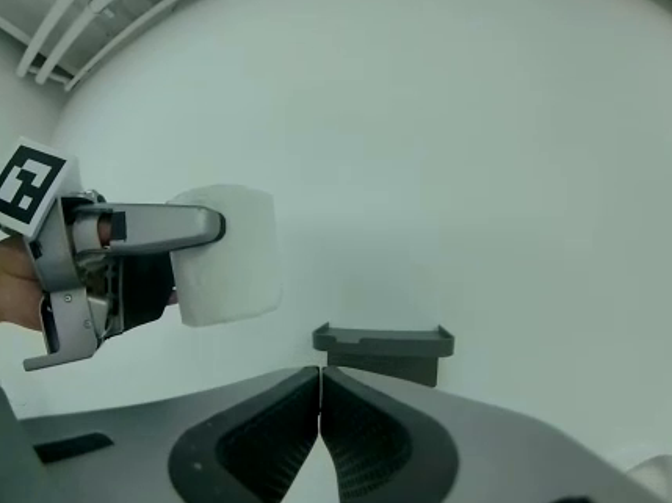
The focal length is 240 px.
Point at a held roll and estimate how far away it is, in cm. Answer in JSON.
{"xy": [231, 254], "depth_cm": 17.5}
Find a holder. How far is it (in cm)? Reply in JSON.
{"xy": [384, 348], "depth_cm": 24.9}
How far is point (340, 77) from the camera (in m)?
0.42
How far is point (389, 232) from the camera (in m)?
0.35
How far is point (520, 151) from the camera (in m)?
0.30
